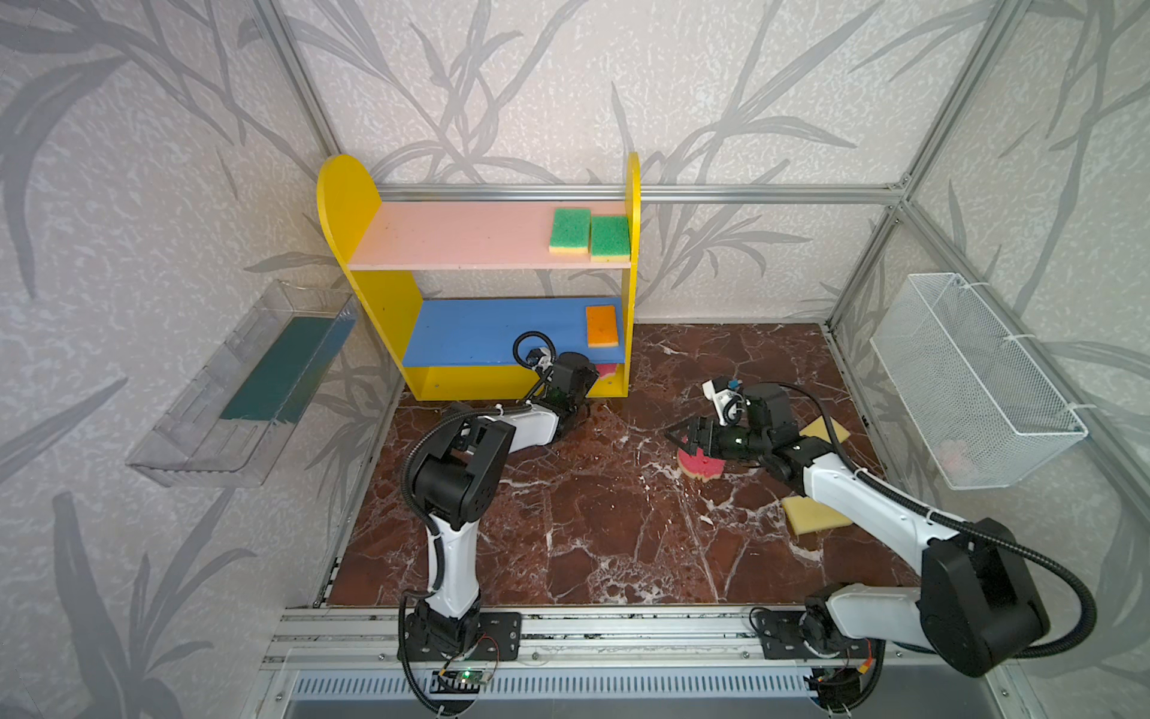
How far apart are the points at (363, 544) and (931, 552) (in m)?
0.917
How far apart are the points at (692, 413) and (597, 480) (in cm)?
28.4
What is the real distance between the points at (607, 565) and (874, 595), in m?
0.439
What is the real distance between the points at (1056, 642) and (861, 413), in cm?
69.5
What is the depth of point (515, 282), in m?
1.185
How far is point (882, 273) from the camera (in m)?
1.086
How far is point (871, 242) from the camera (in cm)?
107.1
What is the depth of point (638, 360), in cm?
115.8
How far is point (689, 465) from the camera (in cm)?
92.9
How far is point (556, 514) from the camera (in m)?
0.896
